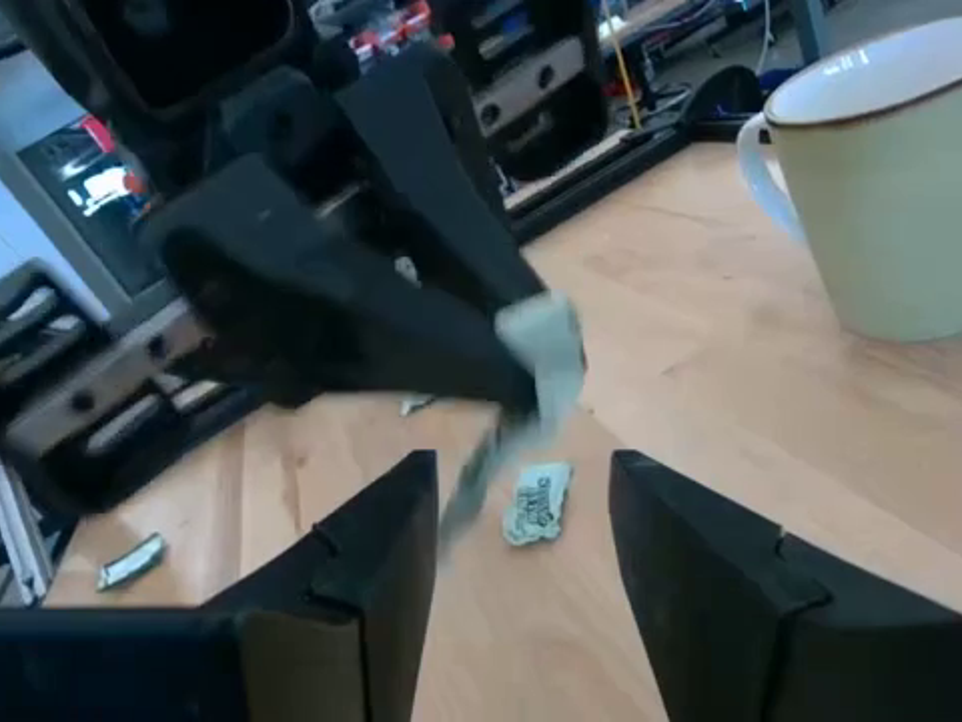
For alignment with the pale green-and-white Stevia packet at <540, 349>, how should the TCP move across and up or down in its own frame, in inches? Return JSON. Count left and down as positive.
=> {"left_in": -0.1, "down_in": -0.9}
